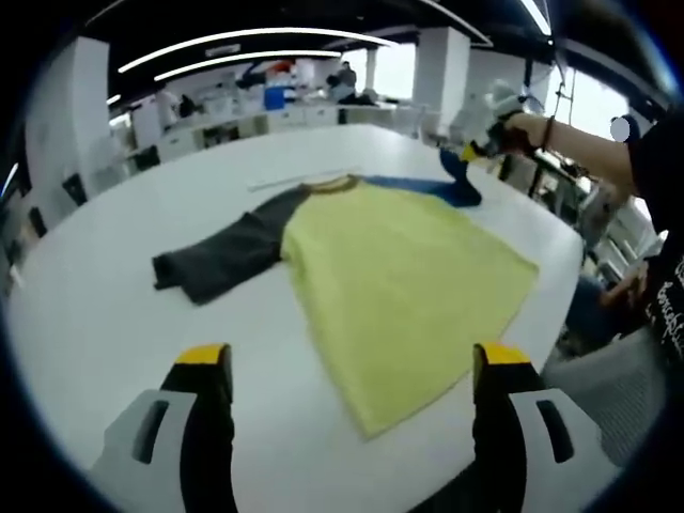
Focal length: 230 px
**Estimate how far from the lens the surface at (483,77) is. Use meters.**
3.039 meters

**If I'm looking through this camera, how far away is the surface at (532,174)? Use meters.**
1.431 meters

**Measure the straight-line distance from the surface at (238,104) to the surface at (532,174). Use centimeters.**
283.4 centimeters

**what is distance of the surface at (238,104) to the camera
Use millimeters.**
1709 millimeters

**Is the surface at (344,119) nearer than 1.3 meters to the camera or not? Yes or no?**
No

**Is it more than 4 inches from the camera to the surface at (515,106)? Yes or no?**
Yes

